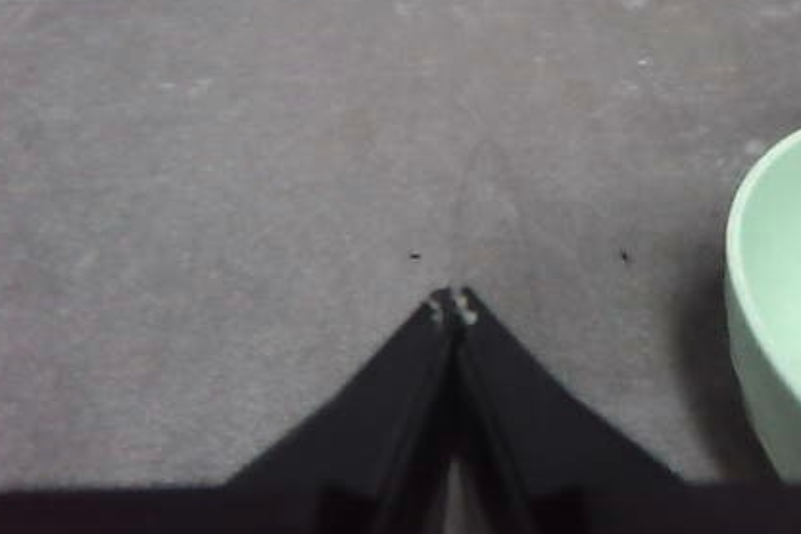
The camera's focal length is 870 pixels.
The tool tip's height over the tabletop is 12 centimeters.
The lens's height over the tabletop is 21 centimeters.
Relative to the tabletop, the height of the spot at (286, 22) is 0 centimeters.
